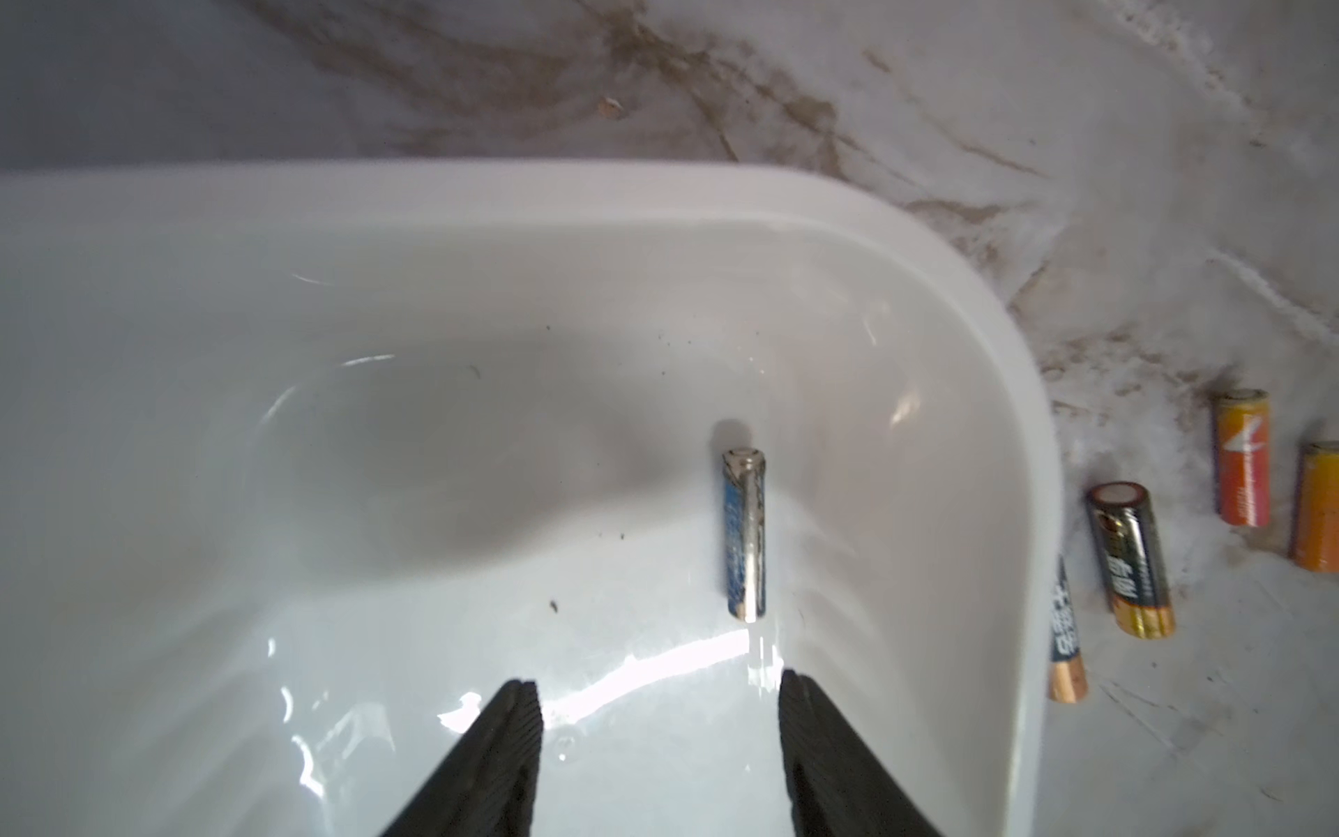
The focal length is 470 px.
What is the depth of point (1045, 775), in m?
0.170
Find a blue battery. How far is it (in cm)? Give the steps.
Position in the image: (746, 466)
Endpoints: (743, 448), (748, 622)
Size in the image = √((748 - 743)² + (622 - 448)²) = 174 px
Real size ≈ 4.7 cm
Distance = focal length · real size / size in the image = 470 · 4.7 / 174 = 12.7 cm
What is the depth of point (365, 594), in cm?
11.4
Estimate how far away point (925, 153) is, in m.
0.123
